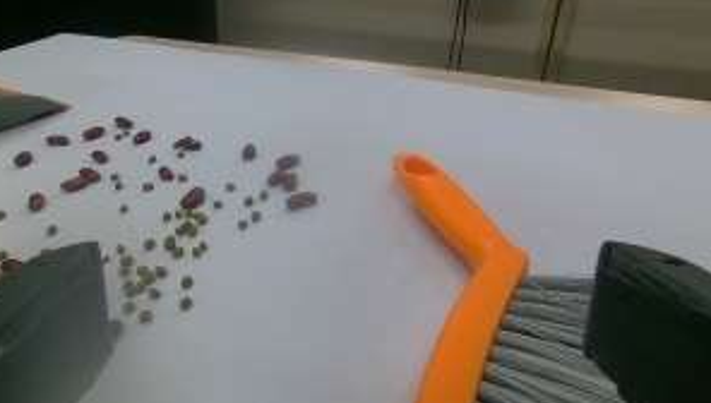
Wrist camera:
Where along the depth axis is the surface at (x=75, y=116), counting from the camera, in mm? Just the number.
381

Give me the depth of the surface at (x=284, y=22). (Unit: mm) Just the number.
1679

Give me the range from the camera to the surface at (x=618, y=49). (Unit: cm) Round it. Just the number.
139

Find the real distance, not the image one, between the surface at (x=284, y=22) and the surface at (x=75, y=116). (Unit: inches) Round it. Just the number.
55

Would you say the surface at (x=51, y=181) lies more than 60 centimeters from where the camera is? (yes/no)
No

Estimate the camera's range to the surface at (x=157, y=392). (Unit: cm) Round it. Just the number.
16

